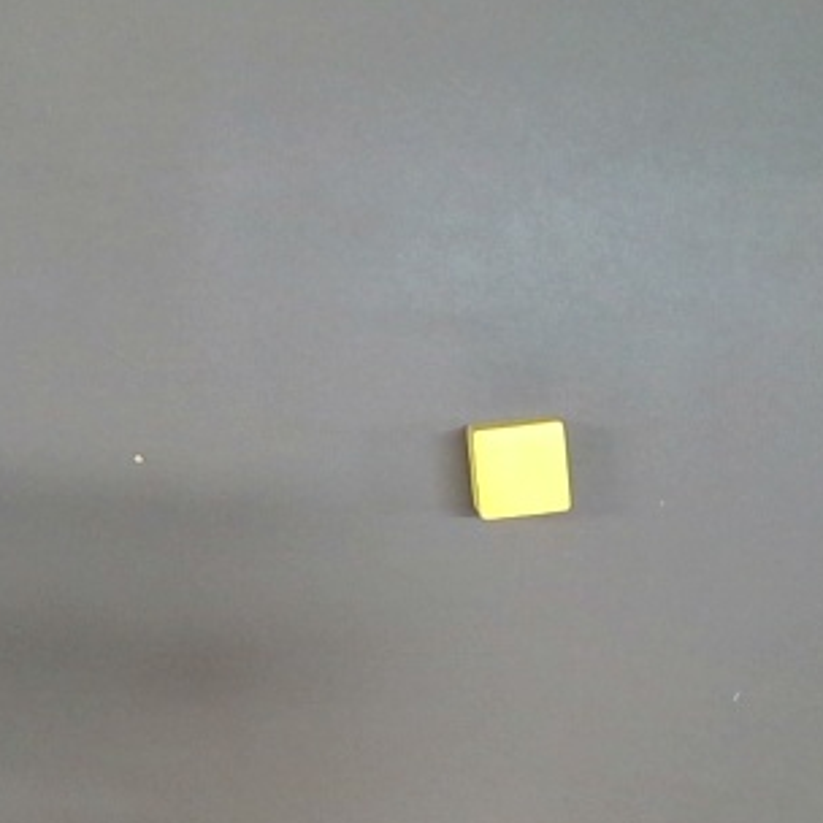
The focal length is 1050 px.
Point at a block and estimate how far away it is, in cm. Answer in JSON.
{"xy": [521, 466], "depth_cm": 57.0}
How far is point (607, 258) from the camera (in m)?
0.597
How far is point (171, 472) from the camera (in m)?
0.632
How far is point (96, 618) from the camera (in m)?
0.652
